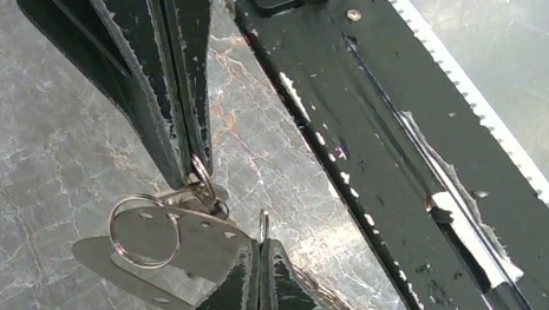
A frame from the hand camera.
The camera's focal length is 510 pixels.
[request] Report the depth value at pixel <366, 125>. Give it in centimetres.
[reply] 36.5 centimetres
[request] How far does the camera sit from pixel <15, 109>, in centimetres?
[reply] 35.7 centimetres
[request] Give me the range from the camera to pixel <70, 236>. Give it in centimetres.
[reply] 31.6 centimetres
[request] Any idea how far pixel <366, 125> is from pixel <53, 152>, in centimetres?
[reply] 21.6 centimetres
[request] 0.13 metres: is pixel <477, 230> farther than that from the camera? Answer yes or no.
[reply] yes
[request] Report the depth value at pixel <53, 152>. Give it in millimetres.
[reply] 343 millimetres
